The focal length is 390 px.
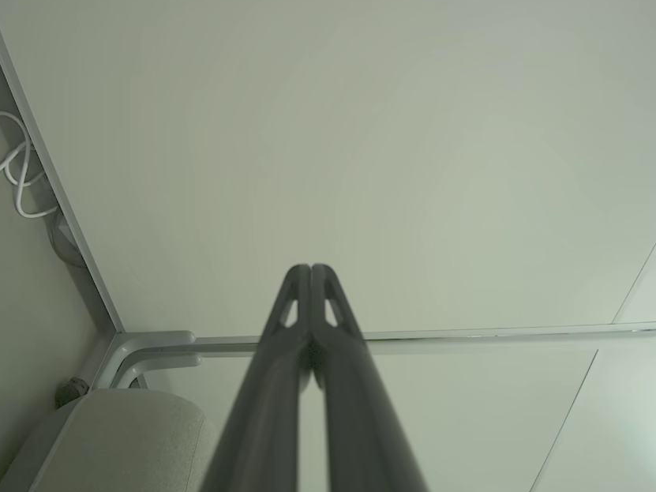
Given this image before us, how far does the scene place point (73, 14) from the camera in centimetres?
53.9

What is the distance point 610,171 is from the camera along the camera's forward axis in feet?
2.258

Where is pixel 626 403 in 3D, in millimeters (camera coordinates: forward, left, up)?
(1020, -799, -423)

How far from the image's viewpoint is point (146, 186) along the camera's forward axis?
2.262ft

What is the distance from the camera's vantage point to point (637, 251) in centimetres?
78.6

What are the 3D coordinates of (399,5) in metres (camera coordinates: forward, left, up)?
(0.550, -0.103, 0.345)

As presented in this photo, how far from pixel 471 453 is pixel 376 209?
2.875ft

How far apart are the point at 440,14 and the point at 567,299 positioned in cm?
65.3

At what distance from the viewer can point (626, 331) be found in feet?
2.926

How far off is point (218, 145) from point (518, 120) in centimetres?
50.1

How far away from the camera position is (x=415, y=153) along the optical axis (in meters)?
0.671

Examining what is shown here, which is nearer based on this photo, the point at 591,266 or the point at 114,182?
the point at 114,182

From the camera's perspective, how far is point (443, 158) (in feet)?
2.218

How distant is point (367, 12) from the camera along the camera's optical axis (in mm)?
554

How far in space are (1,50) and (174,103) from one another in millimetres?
263

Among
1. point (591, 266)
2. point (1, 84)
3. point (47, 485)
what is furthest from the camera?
point (591, 266)

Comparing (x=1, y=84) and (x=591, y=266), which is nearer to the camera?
(x=1, y=84)

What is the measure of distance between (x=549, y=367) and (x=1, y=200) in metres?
1.208

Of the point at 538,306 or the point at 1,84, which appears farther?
the point at 538,306

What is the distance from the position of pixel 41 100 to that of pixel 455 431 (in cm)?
122.1

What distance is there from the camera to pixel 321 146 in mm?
661

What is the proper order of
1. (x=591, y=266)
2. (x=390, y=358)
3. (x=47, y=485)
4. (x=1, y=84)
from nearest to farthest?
(x=47, y=485), (x=1, y=84), (x=591, y=266), (x=390, y=358)

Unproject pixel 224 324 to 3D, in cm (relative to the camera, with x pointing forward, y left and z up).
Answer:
(88.2, 23.6, -17.8)
